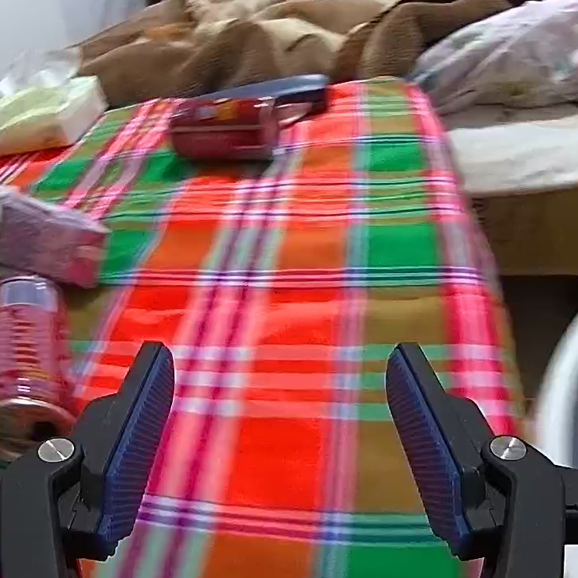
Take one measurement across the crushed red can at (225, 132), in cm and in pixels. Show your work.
Real size ≈ 4.8 cm
Edge pixels: (225, 98), (225, 160)
Apparent size = 160 - 98 = 62 px
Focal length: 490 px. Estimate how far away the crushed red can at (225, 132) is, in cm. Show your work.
Distance = focal length * real size / apparent size = 490 * 4.8 / 62 = 37.9 cm
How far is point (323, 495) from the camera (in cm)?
17.0
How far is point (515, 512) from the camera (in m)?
0.059
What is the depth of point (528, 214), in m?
0.551
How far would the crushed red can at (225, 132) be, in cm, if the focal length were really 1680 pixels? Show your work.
Distance = focal length * real size / apparent size = 1680 * 4.8 / 62 = 130.1 cm
